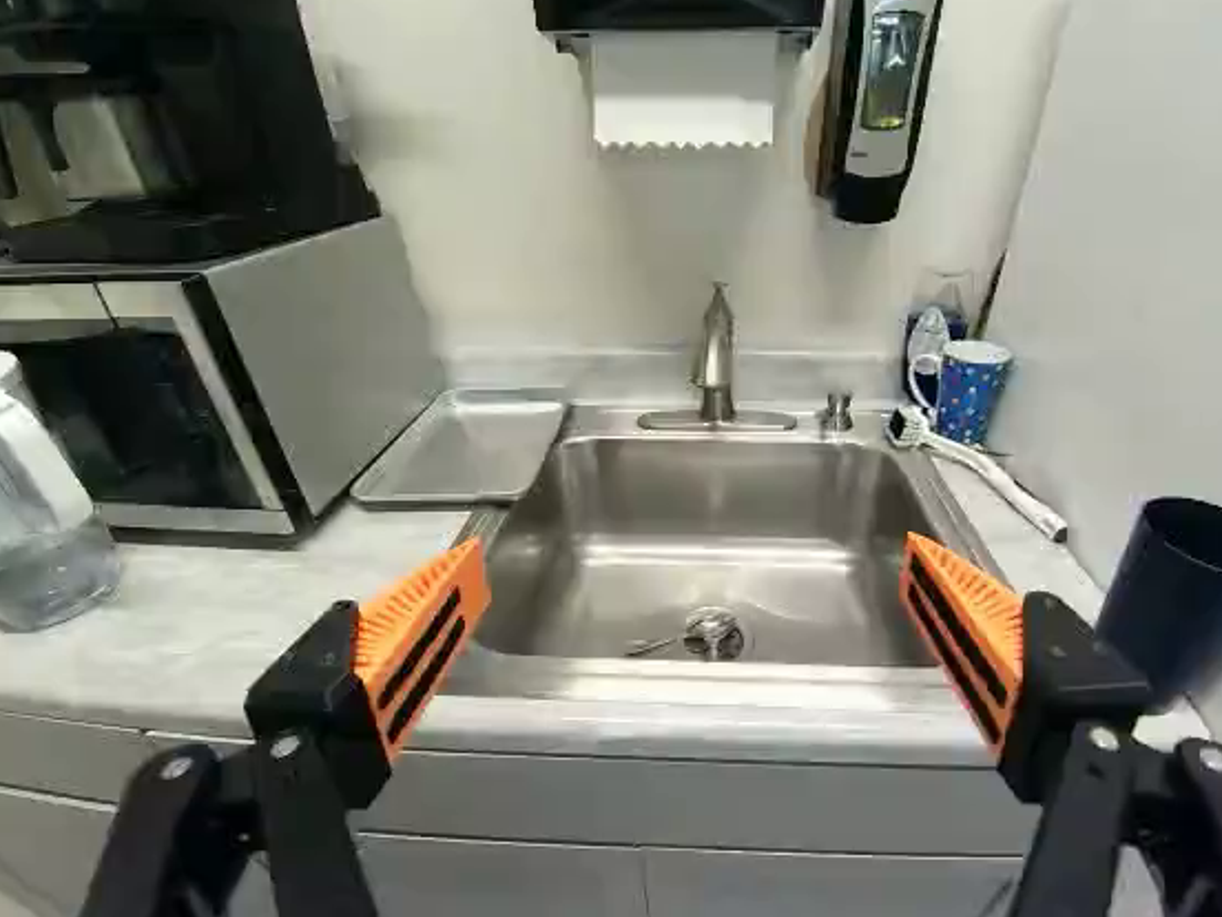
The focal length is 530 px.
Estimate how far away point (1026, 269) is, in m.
0.715
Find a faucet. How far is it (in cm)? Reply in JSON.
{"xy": [709, 375], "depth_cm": 79.9}
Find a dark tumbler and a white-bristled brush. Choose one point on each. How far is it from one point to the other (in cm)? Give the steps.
Dark tumbler: pixel (1196, 572), depth ≈ 35.7 cm
White-bristled brush: pixel (906, 430), depth ≈ 77.6 cm
Gap across the image ≈ 9.9 cm
Depth gap = 77.6 - 35.7 = 41.9 cm
Distance = √(gap across the image² + depth gap²) = √(9.9² + 41.9²) = 43.1 cm
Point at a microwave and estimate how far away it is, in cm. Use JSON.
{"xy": [218, 395], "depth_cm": 51.8}
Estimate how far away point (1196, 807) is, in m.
0.093
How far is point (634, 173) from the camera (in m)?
0.792
